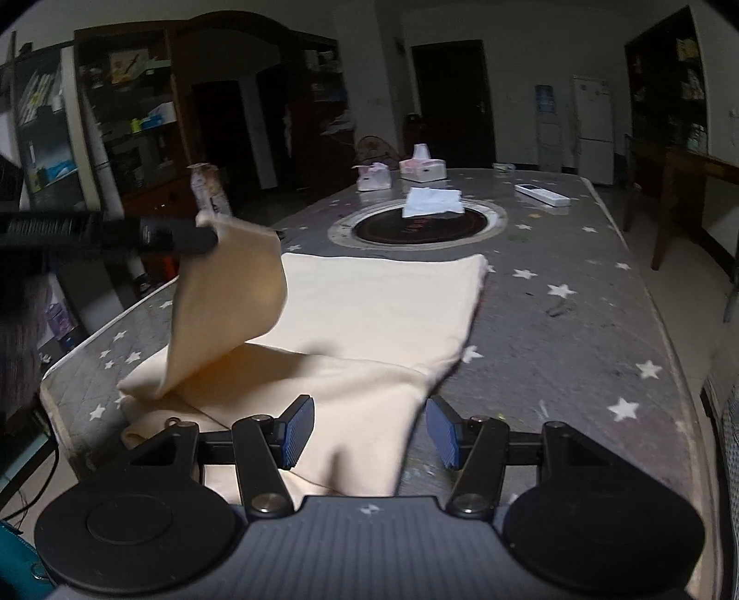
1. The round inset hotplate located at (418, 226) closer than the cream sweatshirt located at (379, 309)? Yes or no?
no
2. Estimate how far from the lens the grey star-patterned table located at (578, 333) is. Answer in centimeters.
about 26.1cm
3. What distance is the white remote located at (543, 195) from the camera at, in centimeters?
about 60.3cm
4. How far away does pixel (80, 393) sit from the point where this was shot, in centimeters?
about 28.7cm
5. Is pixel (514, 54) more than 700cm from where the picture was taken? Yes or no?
no
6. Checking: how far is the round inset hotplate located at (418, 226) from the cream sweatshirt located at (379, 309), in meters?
about 0.290m
